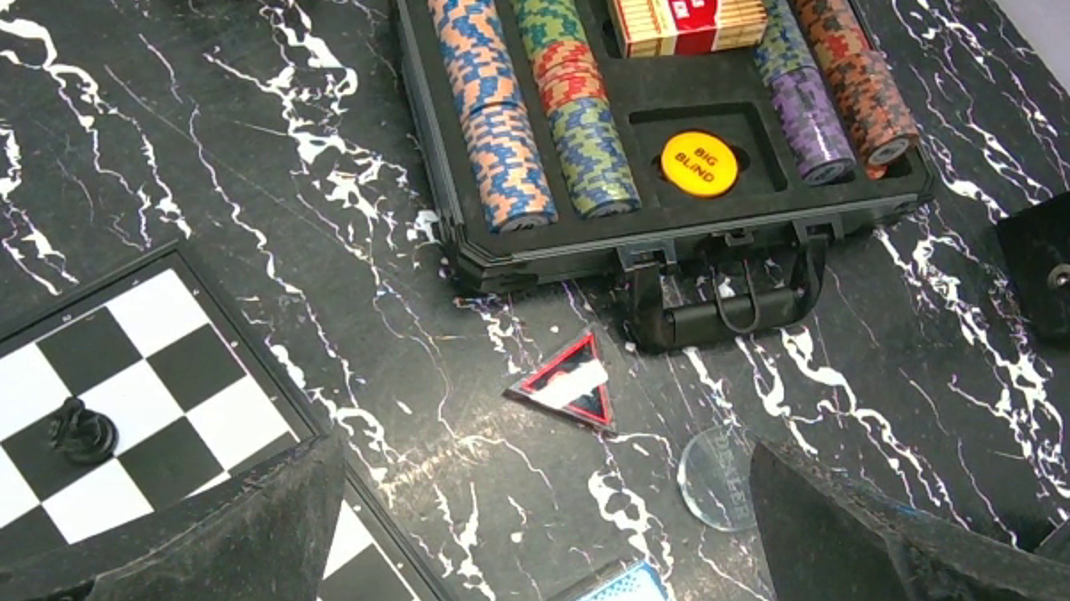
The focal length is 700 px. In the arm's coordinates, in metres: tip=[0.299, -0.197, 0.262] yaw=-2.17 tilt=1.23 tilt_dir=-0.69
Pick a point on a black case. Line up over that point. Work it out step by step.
Black case: pixel (775, 217)
Spot straight below the gripper: (437, 555)
Error right in the picture: about 0.187 m
Error up in the picture: about 0.201 m
Picture right, in the arm's axes = (cos(yaw), sin(yaw)) = (cos(-2.17), sin(-2.17)) = (-0.564, -0.826)
Picture up, in the arm's axes = (-sin(yaw), cos(yaw)) = (0.826, -0.564)
Move = error right * picture right + error up * picture up = 0.187 * (-0.564, -0.826) + 0.201 * (0.826, -0.564) = (0.061, -0.268) m
Target = tip + move = (0.299, -0.197) + (0.061, -0.268) = (0.360, -0.465) m
Length of the move = sqrt(0.061^2 + (-0.268)^2) = 0.275 m
Lined up to begin with (within 0.02 m)? 0.275 >= 0.02, so no
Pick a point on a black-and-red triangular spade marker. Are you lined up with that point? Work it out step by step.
Black-and-red triangular spade marker: pixel (571, 383)
Spot straight below the gripper: (437, 555)
Error right in the picture: about 0.072 m
Error up in the picture: about 0.100 m
Picture right, in the arm's axes = (cos(yaw), sin(yaw)) = (cos(-2.17), sin(-2.17)) = (-0.564, -0.826)
Picture up, in the arm's axes = (-sin(yaw), cos(yaw)) = (0.826, -0.564)
Move = error right * picture right + error up * picture up = 0.072 * (-0.564, -0.826) + 0.100 * (0.826, -0.564) = (0.042, -0.116) m
Target = tip + move = (0.299, -0.197) + (0.042, -0.116) = (0.341, -0.313) m
Length of the move = sqrt(0.042^2 + (-0.116)^2) = 0.123 m
Lined up (within 0.02 m)? 0.123 >= 0.02, so no
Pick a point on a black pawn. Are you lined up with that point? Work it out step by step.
Black pawn: pixel (84, 434)
Spot straight below the gripper: (437, 555)
Error right in the picture: about -0.165 m
Error up in the picture: about 0.043 m
Picture right, in the arm's axes = (cos(yaw), sin(yaw)) = (cos(-2.17), sin(-2.17)) = (-0.564, -0.826)
Picture up, in the arm's axes = (-sin(yaw), cos(yaw)) = (0.826, -0.564)
Move = error right * picture right + error up * picture up = -0.165 * (-0.564, -0.826) + 0.043 * (0.826, -0.564) = (0.129, 0.112) m
Target = tip + move = (0.299, -0.197) + (0.129, 0.112) = (0.428, -0.085) m
Length of the move = sqrt(0.129^2 + 0.112^2) = 0.171 m
Lined up (within 0.02 m)? 0.171 >= 0.02, so no
